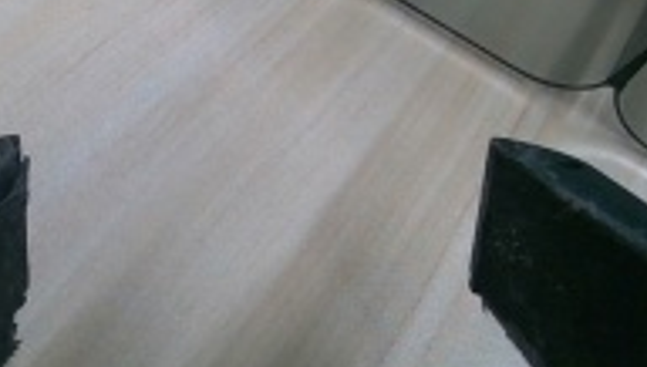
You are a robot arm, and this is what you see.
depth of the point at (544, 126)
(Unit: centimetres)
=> 16.5 cm
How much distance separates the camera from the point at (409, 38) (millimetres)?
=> 167 mm
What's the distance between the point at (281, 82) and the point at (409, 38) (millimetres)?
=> 32 mm
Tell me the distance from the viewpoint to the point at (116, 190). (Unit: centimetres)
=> 13.5 cm
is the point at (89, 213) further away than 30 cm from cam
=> nope
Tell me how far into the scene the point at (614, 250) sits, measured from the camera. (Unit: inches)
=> 2.9 in
